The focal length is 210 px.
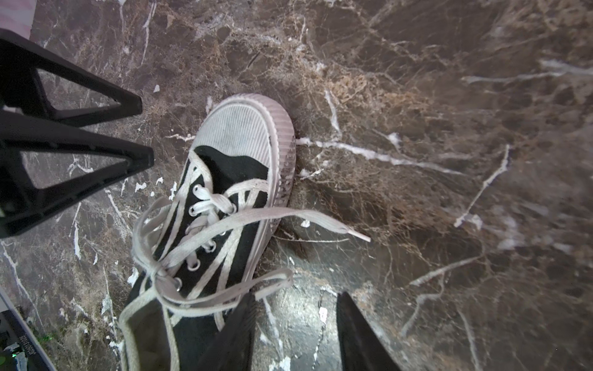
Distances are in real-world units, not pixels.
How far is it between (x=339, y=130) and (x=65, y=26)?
1.551 feet

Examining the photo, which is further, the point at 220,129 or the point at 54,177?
the point at 54,177

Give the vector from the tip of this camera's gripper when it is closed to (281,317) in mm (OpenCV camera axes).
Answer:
(-11, 55, 85)

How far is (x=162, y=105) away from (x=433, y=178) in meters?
0.28

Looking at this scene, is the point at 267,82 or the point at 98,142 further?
the point at 267,82

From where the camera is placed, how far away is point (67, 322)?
30.3cm

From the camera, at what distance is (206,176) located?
0.532ft

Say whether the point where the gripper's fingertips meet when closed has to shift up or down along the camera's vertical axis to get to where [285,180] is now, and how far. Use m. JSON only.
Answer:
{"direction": "up", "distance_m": 0.055}

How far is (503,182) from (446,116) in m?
0.05

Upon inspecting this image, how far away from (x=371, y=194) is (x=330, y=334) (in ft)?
0.35

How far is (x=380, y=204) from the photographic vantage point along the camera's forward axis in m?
0.15

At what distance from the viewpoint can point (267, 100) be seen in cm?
15.4

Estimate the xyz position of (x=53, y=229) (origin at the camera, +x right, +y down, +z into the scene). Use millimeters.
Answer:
(-377, 62, 323)

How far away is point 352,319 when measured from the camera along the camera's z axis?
0.07m

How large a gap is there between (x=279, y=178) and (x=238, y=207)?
0.04 meters

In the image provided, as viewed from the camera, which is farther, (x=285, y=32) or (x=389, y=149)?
(x=285, y=32)

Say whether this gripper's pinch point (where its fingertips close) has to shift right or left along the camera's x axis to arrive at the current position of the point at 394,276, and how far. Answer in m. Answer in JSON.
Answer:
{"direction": "right", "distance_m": 0.072}

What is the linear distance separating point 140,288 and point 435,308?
203mm

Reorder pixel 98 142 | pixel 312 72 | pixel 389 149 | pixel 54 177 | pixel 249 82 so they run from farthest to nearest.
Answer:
pixel 54 177 > pixel 249 82 > pixel 312 72 > pixel 389 149 > pixel 98 142

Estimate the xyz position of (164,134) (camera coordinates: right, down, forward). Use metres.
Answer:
(-0.151, -0.056, 0.238)

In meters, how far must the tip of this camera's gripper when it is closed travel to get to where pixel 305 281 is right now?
0.08

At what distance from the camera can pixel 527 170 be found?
0.12m

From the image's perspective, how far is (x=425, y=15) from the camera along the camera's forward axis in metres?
0.14

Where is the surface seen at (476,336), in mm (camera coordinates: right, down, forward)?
(114, 88, 130)

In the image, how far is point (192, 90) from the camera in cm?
22.5

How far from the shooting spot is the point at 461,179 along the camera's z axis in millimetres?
135

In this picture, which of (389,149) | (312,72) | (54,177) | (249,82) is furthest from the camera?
(54,177)
